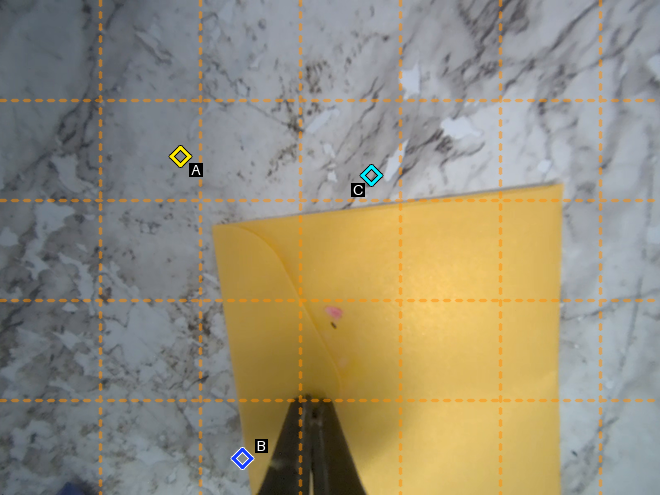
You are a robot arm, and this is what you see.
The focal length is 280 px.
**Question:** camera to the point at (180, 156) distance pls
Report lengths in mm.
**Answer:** Measured from the camera, the point at (180, 156) is 84 mm away.

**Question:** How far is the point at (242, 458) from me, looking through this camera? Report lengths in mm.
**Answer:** Looking through the camera, the point at (242, 458) is about 96 mm away.

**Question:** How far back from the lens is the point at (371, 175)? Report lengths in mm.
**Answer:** Seen from the camera, the point at (371, 175) lies at a depth of 87 mm.

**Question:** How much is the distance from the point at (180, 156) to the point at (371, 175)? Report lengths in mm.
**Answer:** As the crow flies, the point at (180, 156) to the point at (371, 175) is 59 mm.

